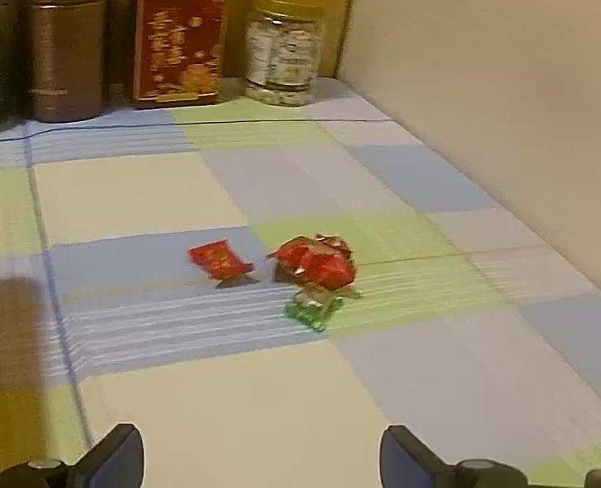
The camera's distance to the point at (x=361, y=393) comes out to 38 cm.
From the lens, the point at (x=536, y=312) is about 49 cm away.
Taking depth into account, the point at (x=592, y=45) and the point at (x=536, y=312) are 26 cm apart.
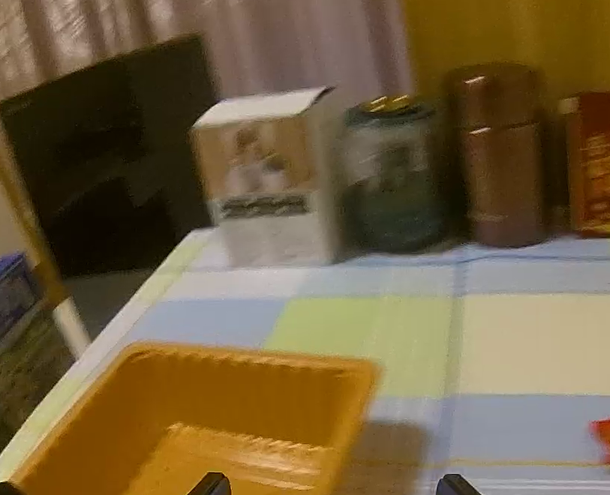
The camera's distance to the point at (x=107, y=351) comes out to 57 cm.
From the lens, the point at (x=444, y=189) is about 62 cm away.
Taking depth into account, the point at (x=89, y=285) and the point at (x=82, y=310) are 7 cm apart.
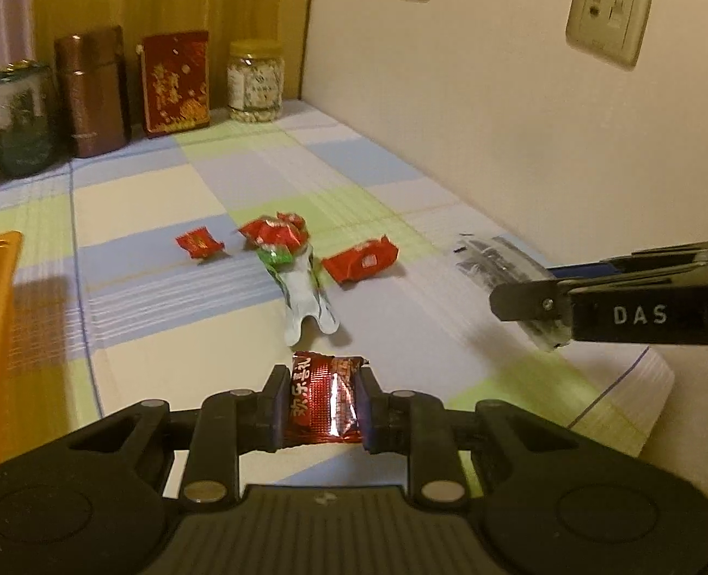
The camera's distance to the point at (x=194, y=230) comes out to 38 cm.
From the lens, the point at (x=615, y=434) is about 27 cm away.
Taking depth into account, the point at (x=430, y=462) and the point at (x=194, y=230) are 36 cm apart.
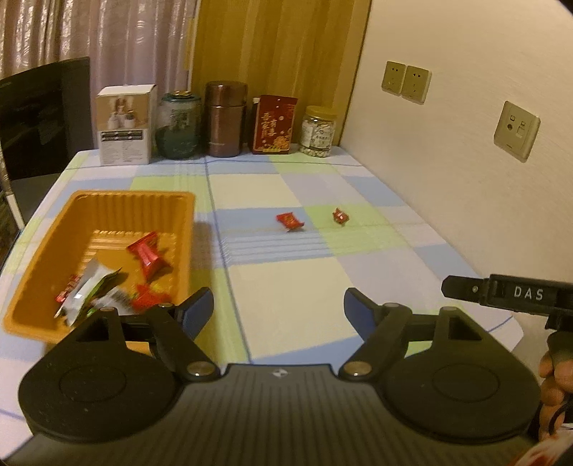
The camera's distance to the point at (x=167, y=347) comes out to 7 cm.
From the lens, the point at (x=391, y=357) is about 7 cm away.
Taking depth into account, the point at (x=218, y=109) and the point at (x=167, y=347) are 64 cm apart.
